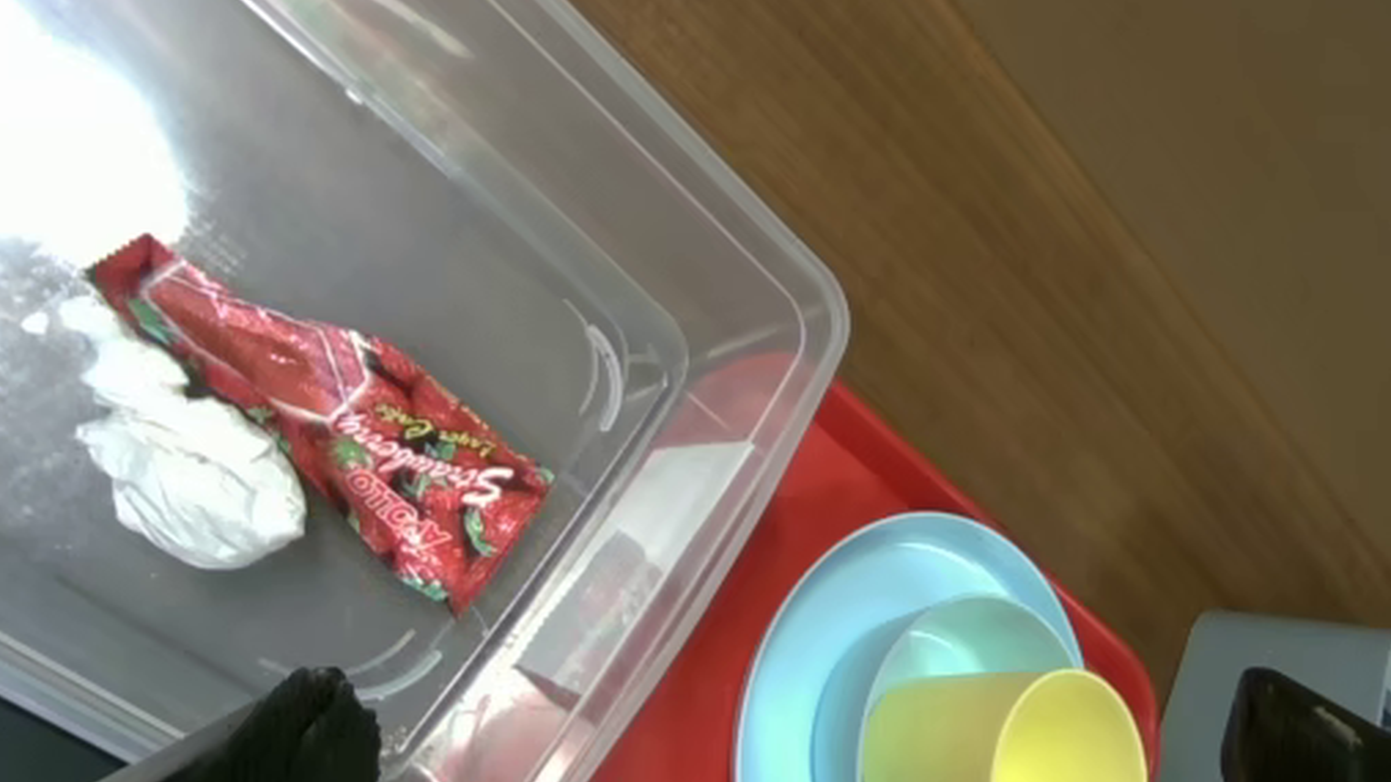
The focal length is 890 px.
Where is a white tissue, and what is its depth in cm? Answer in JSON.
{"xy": [209, 495], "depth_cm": 22.4}
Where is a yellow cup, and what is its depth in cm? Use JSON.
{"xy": [1002, 753], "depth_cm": 27.6}
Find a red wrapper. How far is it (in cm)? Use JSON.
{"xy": [434, 492], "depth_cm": 27.4}
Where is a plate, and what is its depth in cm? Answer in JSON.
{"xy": [917, 561], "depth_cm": 38.3}
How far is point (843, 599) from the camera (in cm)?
36.1
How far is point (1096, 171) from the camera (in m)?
0.510
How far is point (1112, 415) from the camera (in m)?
0.490
